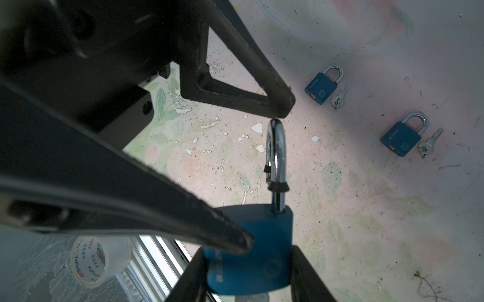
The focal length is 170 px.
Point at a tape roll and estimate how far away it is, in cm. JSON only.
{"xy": [91, 263], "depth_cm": 34.3}
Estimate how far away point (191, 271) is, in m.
0.07
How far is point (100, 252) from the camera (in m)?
0.36
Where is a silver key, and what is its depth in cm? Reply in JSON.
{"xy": [426, 146], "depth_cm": 25.6}
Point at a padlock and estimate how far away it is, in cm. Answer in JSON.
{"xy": [400, 139], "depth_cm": 25.2}
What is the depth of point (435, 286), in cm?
24.3
